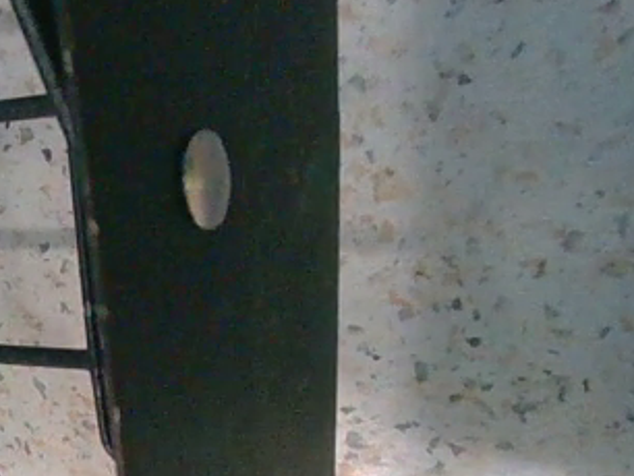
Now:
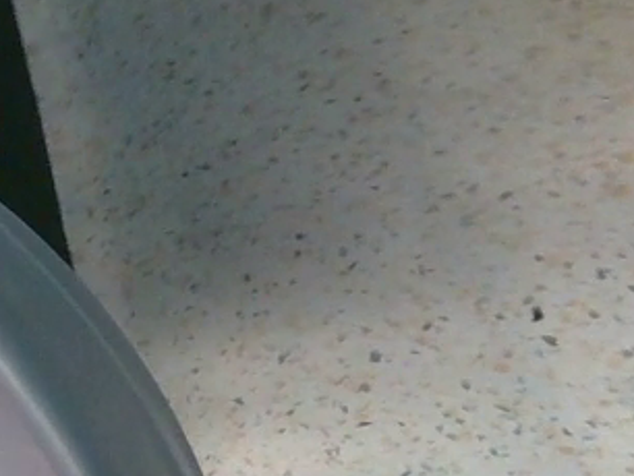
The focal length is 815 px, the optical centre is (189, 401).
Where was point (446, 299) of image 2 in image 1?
out of view
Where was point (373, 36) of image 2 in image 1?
out of view
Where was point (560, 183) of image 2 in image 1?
out of view
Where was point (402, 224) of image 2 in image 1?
out of view
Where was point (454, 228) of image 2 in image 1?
out of view
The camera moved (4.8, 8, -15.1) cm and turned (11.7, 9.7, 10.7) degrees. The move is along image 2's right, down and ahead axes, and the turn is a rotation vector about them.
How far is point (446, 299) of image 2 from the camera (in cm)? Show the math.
Same point in image 1: out of view, so can't triangulate
Depth by eye ≈ 24.2 cm
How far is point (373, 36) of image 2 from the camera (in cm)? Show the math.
Same point in image 1: out of view, so can't triangulate
Depth by eye ≈ 23.5 cm
